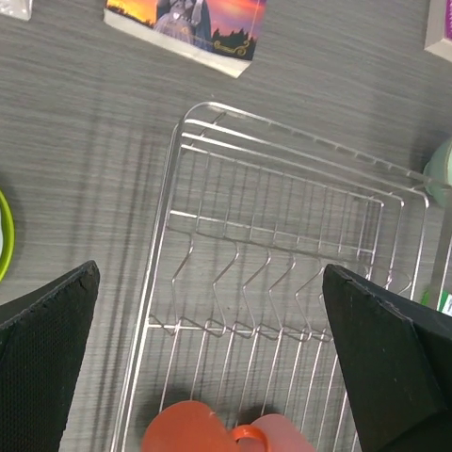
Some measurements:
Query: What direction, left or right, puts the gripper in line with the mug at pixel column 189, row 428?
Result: left
